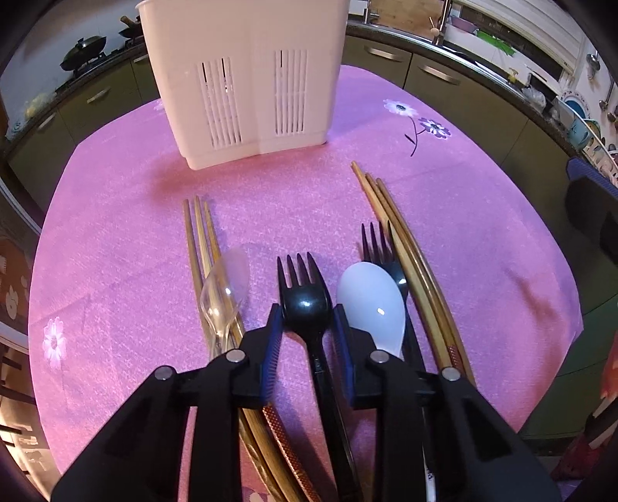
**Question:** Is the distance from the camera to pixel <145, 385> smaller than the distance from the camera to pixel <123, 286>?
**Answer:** yes

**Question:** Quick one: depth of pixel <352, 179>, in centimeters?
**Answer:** 18.6 cm

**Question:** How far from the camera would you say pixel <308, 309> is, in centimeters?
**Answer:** 11.8 cm

